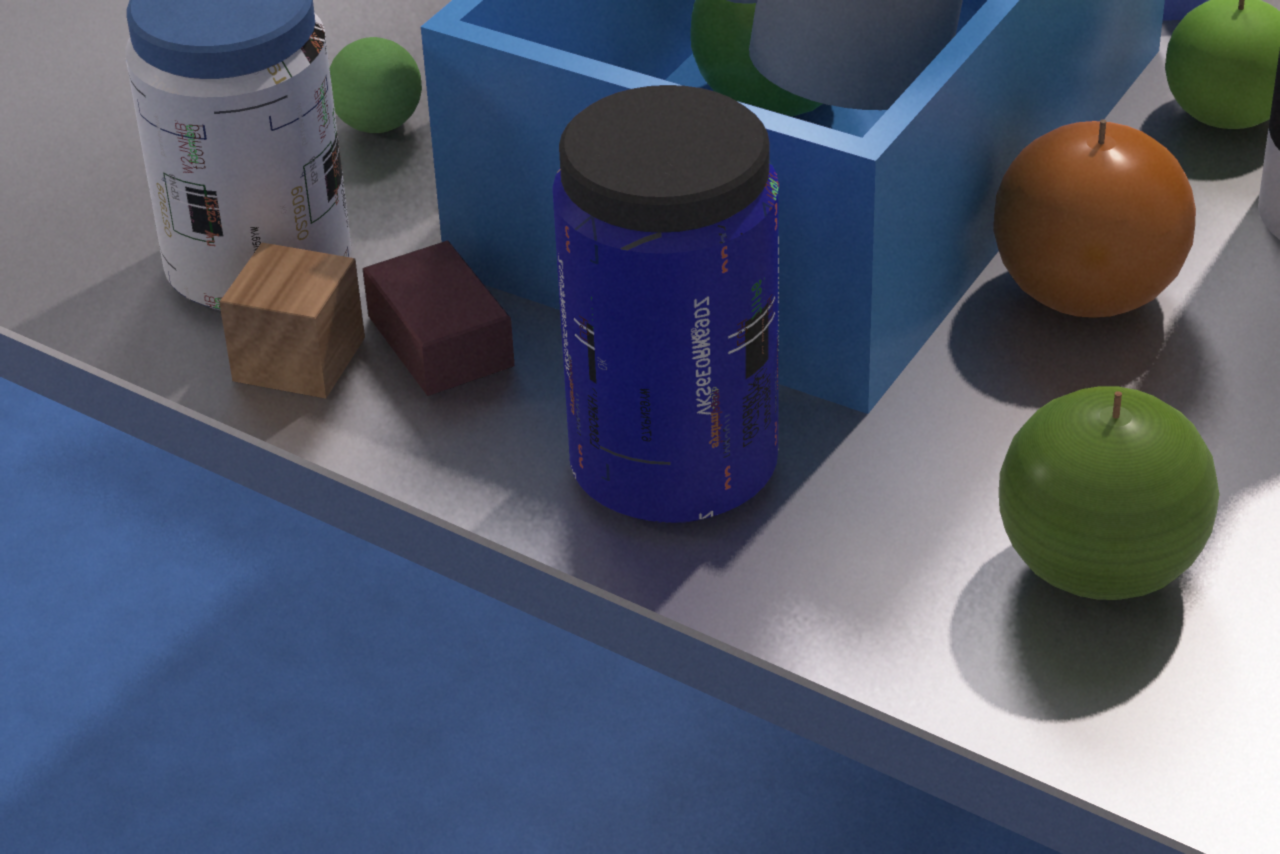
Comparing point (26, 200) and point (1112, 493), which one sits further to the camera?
point (26, 200)

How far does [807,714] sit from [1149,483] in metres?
0.145

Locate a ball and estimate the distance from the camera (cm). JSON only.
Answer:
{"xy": [375, 85], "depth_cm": 119.5}

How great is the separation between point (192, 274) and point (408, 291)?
94mm

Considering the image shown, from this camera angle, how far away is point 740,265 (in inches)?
37.14

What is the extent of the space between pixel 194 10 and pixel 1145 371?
40.2 cm

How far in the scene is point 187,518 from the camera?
225.1 centimetres

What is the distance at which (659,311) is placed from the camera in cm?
94.5

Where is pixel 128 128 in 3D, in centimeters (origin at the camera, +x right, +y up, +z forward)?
(-23.4, 13.6, 123.4)

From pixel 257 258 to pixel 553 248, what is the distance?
0.119 metres

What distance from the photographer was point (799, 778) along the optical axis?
78.97 inches

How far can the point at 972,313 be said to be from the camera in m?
1.109

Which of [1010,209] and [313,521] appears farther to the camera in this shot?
[313,521]

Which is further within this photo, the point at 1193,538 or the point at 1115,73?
the point at 1115,73

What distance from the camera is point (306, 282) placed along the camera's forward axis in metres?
1.071

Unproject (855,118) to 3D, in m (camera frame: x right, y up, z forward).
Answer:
(0.097, 0.139, 1.216)

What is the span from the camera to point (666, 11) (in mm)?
1225

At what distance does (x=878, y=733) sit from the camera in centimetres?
94.3
